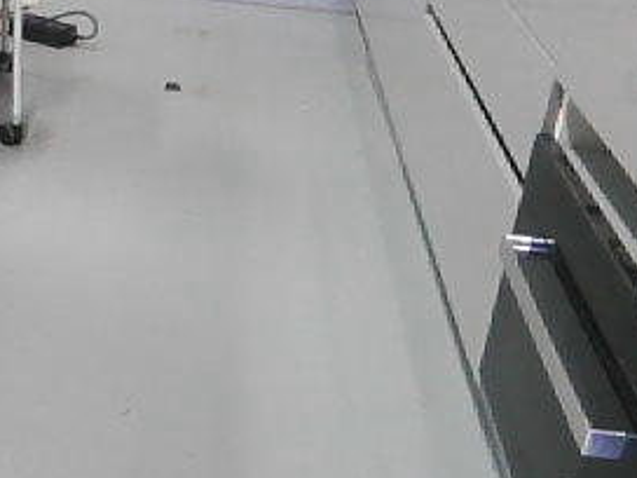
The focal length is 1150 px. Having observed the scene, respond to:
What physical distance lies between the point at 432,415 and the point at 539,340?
0.514 meters

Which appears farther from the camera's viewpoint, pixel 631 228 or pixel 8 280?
pixel 8 280

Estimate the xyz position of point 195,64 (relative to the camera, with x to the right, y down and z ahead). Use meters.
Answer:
(-0.348, -0.492, 3.262)

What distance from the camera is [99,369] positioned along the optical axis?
1.788 metres

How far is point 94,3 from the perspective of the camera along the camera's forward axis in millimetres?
3707

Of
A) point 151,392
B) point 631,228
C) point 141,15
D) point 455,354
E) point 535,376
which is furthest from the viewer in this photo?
point 141,15

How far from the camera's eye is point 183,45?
3391 millimetres

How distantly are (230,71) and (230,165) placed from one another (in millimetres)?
689

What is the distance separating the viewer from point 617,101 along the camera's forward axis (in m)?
1.244

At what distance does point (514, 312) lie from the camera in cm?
153.5

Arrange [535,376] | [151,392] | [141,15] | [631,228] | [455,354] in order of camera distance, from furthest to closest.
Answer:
[141,15] → [455,354] → [151,392] → [535,376] → [631,228]

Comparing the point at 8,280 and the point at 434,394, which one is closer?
the point at 434,394

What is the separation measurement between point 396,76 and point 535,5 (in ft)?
4.064

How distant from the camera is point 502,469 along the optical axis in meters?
1.596

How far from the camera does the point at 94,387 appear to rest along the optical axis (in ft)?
5.703

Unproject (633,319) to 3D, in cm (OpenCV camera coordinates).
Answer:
(30.3, 7.9, 114.8)

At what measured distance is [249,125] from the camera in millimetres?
2859

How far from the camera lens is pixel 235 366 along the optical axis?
1845mm

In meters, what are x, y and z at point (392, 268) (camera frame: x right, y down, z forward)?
(0.141, 0.058, 2.245)

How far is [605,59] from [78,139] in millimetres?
1597

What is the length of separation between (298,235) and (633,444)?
128.3 cm

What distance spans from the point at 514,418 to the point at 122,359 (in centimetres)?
64.3

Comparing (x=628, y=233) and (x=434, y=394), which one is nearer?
(x=628, y=233)
